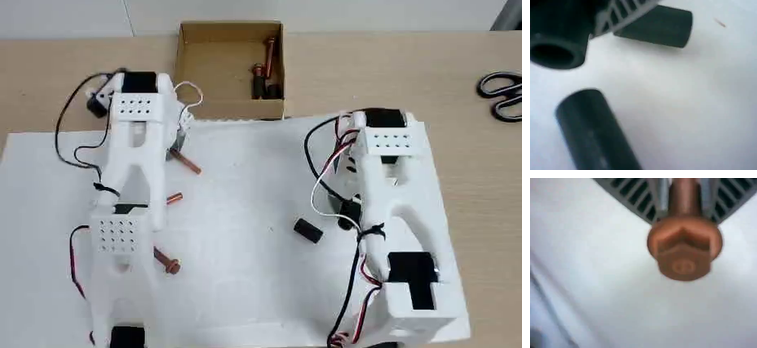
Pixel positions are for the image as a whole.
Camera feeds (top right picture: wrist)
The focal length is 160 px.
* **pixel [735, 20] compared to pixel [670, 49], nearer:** pixel [670, 49]
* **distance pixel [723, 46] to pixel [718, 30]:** 10 mm
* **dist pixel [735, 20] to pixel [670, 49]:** 52 mm
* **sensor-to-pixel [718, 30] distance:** 84 mm
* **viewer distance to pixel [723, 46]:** 79 mm
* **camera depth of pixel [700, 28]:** 81 mm
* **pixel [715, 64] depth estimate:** 71 mm
